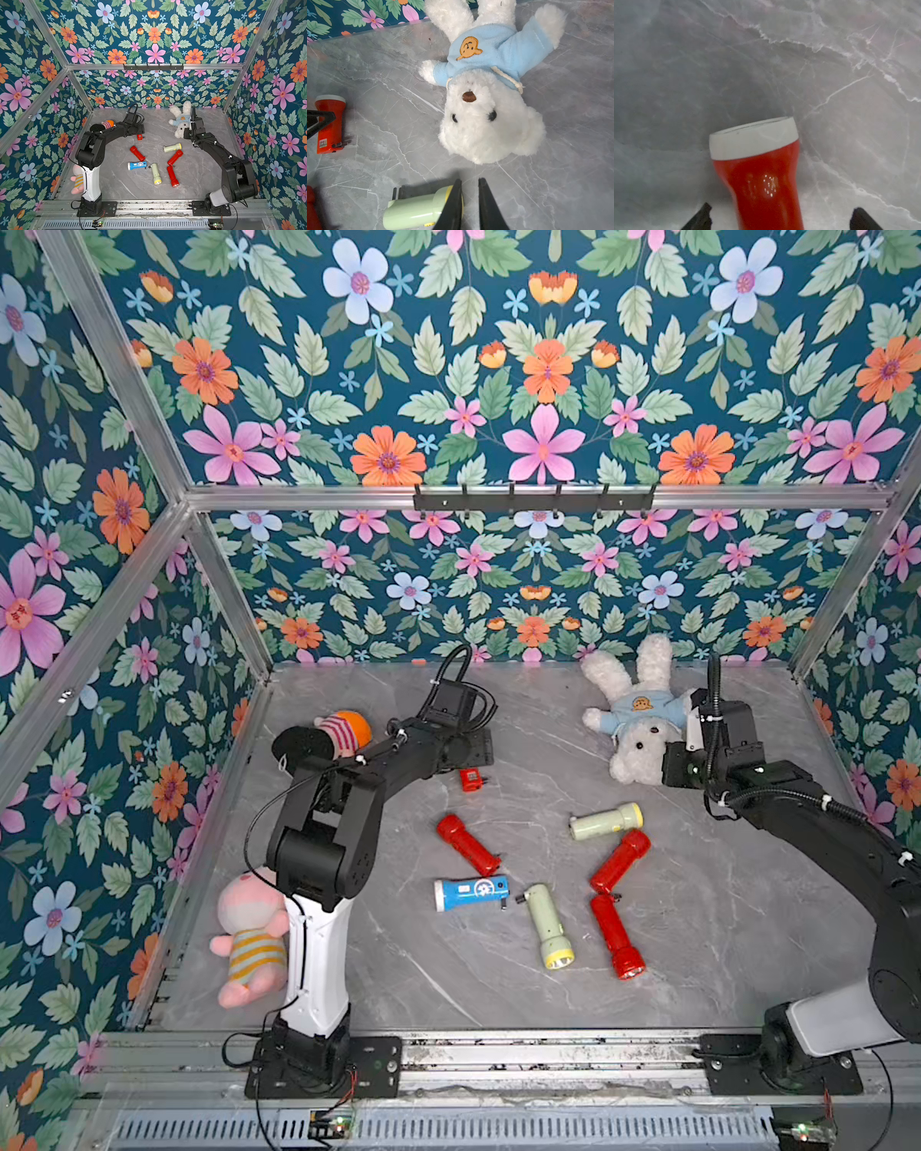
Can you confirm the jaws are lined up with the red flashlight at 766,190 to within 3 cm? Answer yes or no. Yes.
